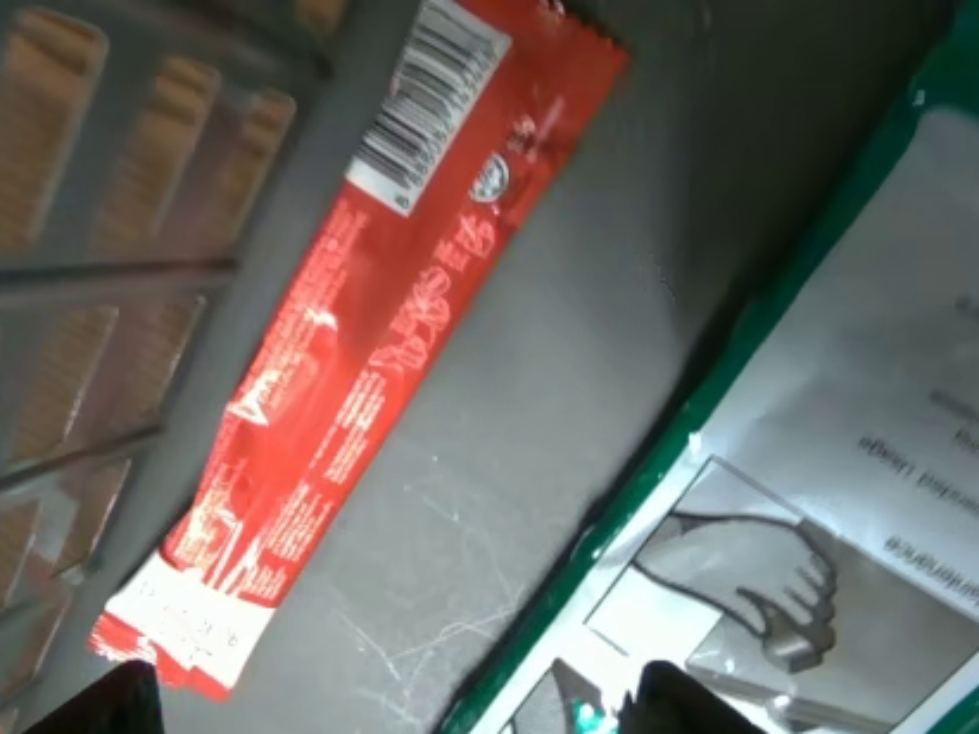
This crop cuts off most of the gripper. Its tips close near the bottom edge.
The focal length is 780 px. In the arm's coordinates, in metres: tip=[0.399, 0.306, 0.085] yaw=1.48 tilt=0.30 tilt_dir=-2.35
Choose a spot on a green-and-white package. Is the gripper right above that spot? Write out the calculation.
Green-and-white package: pixel (885, 473)
Spot straight below the gripper: (454, 529)
Gap right in the picture ≈ 0.070 m
Gap up in the picture ≈ 0.019 m
Picture right, in the arm's axes = (cos(yaw), sin(yaw)) = (cos(1.48), sin(1.48)) = (0.091, 0.996)
Picture up, in the arm's axes = (-sin(yaw), cos(yaw)) = (-0.996, 0.091)
Move = gap right · picture right + gap up · picture up = 0.070 · (0.091, 0.996) + 0.019 · (-0.996, 0.091) = (-0.013, 0.071) m
Goal = tip + move = (0.399, 0.306) + (-0.013, 0.071) = (0.386, 0.377) m
Length of the move = √((-0.013)² + 0.071²) = 0.072 m
Lined up (within 0.02 m)? 0.072 ≥ 0.02, so no
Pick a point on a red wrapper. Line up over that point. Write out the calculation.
Red wrapper: pixel (338, 407)
Spot straight below the gripper: (454, 529)
Gap right in the picture ≈ -0.021 m
Gap up in the picture ≈ 0.024 m
Picture right, in the arm's axes = (cos(yaw), sin(yaw)) = (cos(1.48), sin(1.48)) = (0.091, 0.996)
Picture up, in the arm's axes = (-sin(yaw), cos(yaw)) = (-0.996, 0.091)
Move = gap right · picture right + gap up · picture up = -0.021 · (0.091, 0.996) + 0.024 · (-0.996, 0.091) = (-0.026, -0.019) m
Goal = tip + move = (0.399, 0.306) + (-0.026, -0.019) = (0.373, 0.287) m
Length of the move = √((-0.026)² + (-0.019)²) = 0.032 m
Already lined up (within 0.02 m)? 0.032 ≥ 0.02, so no
